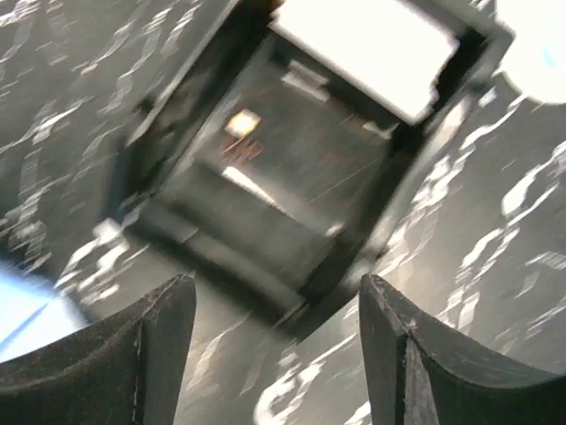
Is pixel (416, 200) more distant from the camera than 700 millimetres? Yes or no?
no

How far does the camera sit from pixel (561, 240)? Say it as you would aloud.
two hundred ninety millimetres

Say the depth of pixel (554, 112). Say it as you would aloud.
two hundred ninety-five millimetres

